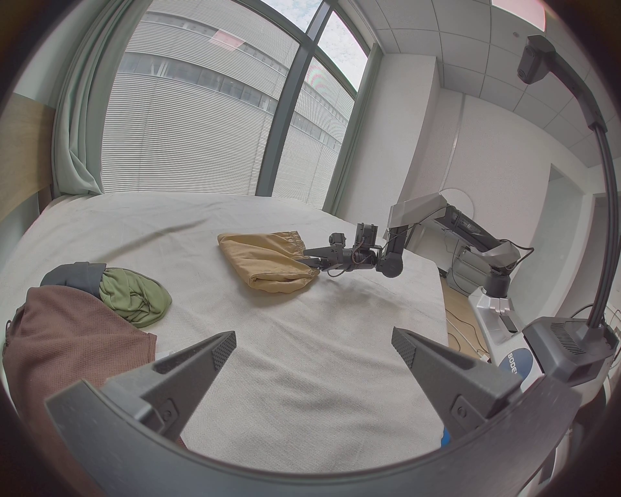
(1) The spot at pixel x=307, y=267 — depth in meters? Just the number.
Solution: 0.43
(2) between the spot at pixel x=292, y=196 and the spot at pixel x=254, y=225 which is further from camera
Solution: spot at pixel x=292, y=196
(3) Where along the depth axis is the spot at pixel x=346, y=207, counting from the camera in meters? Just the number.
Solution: 2.22
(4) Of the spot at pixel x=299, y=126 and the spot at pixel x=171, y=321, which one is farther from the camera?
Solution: spot at pixel x=299, y=126
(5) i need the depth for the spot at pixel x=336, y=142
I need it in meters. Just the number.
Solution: 1.92
